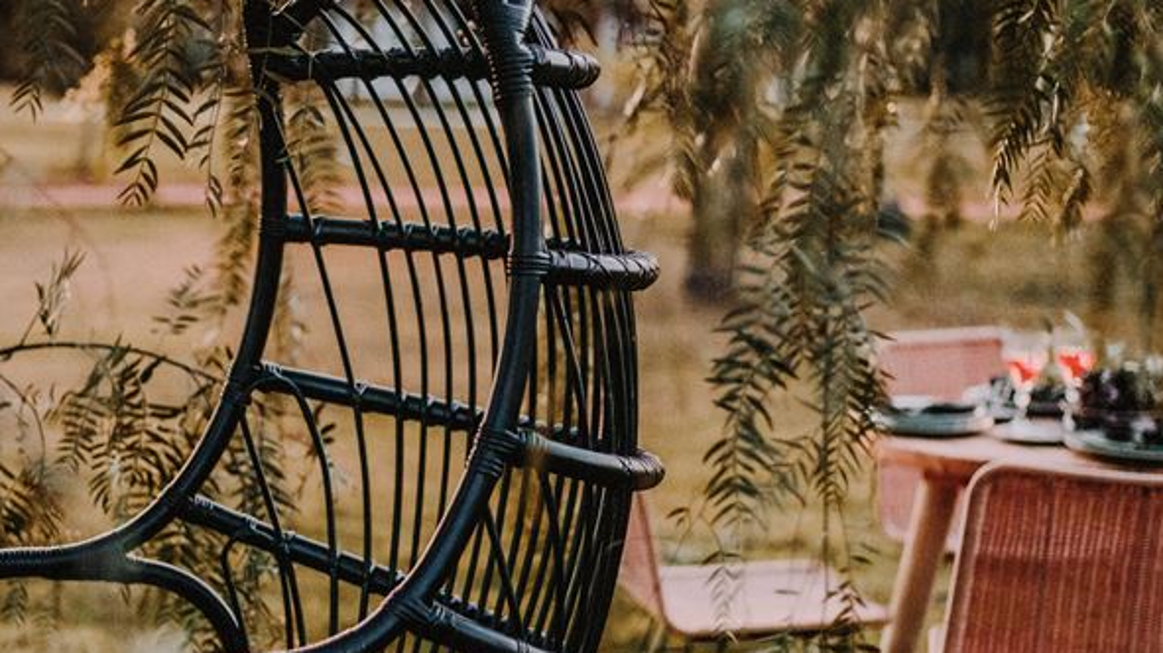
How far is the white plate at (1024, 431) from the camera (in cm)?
332.2
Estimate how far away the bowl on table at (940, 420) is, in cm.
325.8
